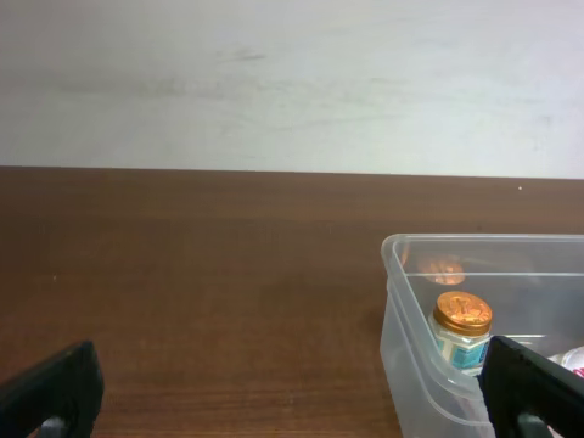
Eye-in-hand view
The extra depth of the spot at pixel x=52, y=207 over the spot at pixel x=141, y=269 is 105 millimetres.
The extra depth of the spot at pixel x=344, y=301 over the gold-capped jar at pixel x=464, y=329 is 108 millimetres.
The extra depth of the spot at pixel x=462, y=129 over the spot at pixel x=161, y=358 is 302 millimetres.
